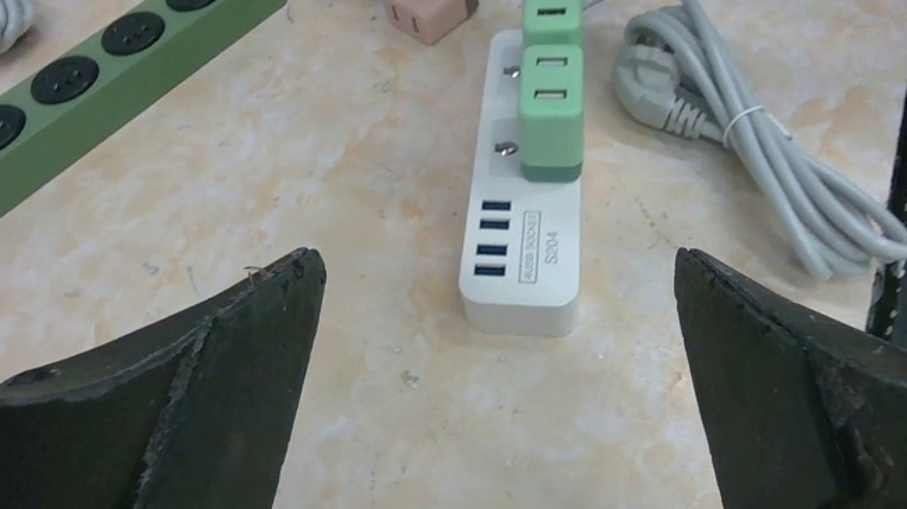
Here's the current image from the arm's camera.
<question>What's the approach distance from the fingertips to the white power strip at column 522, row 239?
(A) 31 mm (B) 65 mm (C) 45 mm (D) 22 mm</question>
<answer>(B) 65 mm</answer>
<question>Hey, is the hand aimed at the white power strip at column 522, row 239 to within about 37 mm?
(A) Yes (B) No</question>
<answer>(B) No</answer>
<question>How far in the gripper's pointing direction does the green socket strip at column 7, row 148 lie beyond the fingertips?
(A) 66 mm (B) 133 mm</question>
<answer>(B) 133 mm</answer>
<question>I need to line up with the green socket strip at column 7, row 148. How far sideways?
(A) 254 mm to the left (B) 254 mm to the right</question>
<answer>(A) 254 mm to the left</answer>
